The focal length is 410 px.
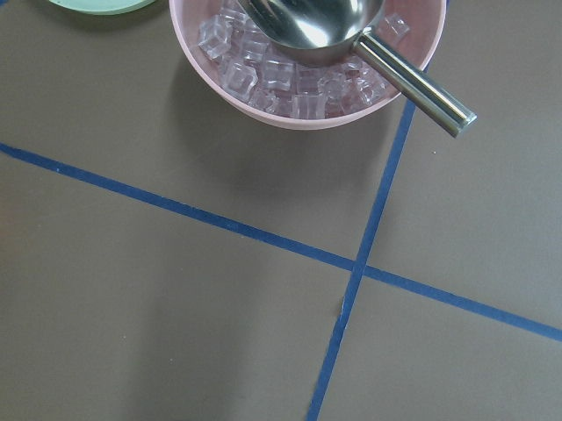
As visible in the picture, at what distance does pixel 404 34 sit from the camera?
33.7cm

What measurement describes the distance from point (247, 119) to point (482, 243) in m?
0.24

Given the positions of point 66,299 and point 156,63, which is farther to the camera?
point 156,63

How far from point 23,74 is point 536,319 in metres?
0.52

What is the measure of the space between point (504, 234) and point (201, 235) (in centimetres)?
27.8

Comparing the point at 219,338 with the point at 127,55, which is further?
the point at 127,55

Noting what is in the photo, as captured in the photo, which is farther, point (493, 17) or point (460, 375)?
point (493, 17)

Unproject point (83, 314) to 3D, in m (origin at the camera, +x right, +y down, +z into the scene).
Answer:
(-0.175, 0.093, 0.358)

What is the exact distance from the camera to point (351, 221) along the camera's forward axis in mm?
372

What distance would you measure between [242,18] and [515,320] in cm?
35.5

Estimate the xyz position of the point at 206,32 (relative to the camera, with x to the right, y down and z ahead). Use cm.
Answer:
(-6.1, -14.3, 32.7)

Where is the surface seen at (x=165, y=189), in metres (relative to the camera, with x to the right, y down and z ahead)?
(-0.106, -0.018, 0.371)

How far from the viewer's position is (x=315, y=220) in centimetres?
37.1

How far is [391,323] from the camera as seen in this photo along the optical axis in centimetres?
36.3

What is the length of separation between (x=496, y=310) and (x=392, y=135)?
18.6 centimetres

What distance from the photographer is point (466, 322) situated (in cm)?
36.5

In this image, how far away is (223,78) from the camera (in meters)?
0.33

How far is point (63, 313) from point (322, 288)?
0.755 ft

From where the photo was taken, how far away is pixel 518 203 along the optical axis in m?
0.38

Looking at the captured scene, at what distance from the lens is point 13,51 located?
1.247ft

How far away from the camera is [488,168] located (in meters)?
0.38
